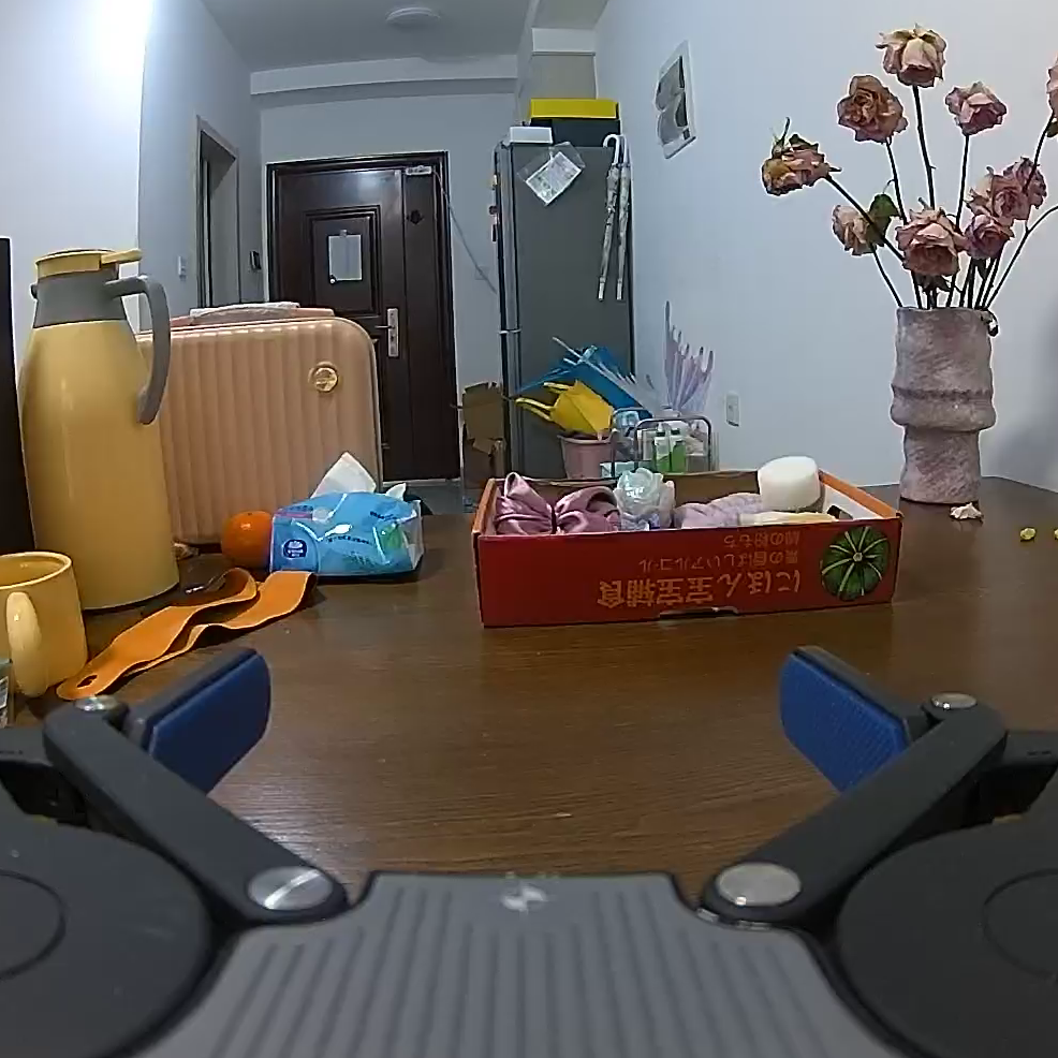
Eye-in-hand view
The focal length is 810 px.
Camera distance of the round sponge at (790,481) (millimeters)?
712 mm
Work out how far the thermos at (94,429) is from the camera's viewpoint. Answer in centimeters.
59.6 cm
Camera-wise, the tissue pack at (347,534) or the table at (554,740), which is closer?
The table
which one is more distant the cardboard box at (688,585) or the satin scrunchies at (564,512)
The satin scrunchies
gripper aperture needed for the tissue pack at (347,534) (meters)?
0.079 m
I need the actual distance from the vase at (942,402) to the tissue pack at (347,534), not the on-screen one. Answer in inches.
26.7 in
